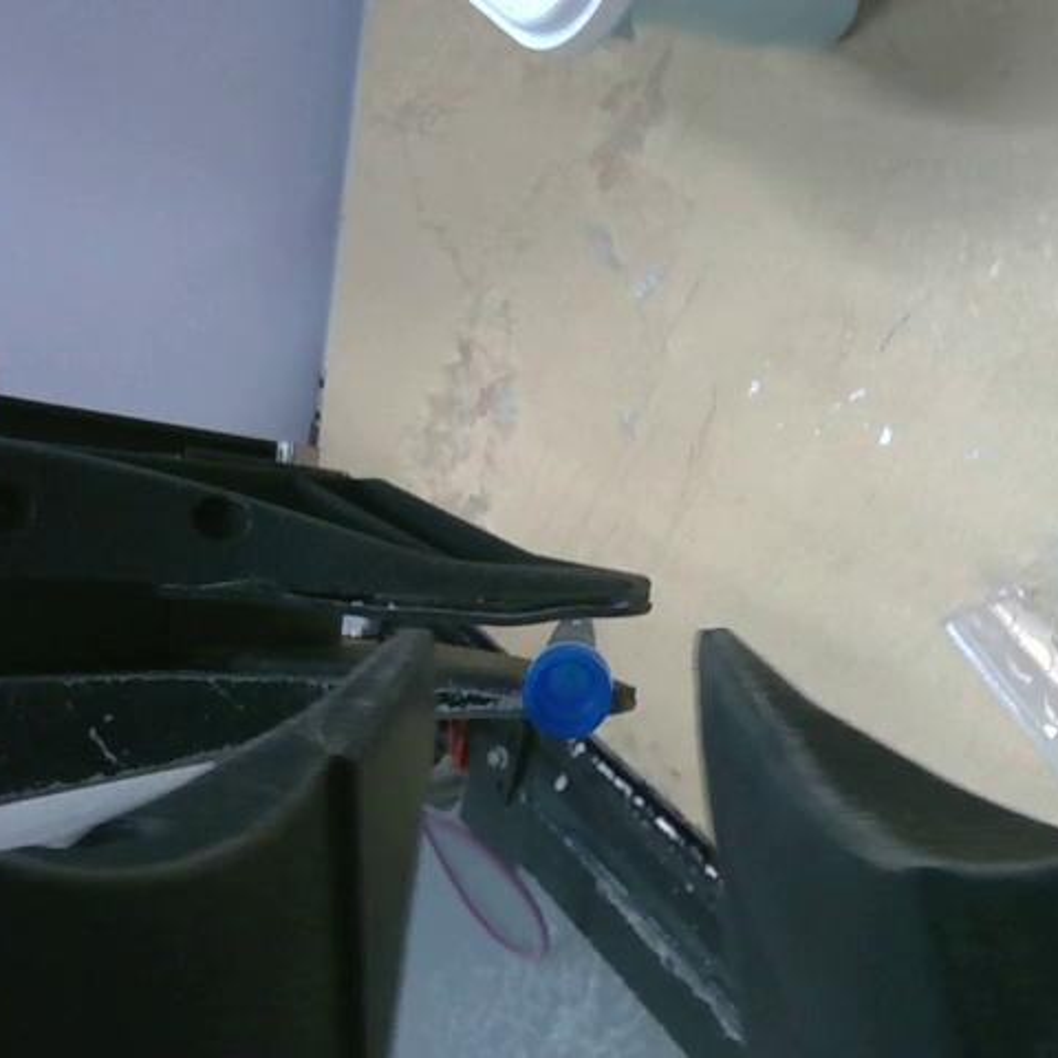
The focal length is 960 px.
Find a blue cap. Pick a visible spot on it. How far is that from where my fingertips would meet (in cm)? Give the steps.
Where the fingertips would meet: at (565, 642), depth ≈ 15.0 cm
Blue cap: at (567, 693), depth ≈ 14.8 cm
Forward = object depth - fingertip depth = 14.8 - 15.0 = -0.2 cm
Right of the fingertips ≈ 0.0 cm
Down from the fingertips ≈ 0.8 cm
Total distance = sqrt(forward^2 + right^2 + down^2) = sqrt((-0.2)^2 + 0.0^2 + 0.8^2) = 0.8 cm
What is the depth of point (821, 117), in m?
0.394
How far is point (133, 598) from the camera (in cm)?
17.2
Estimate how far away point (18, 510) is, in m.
0.150
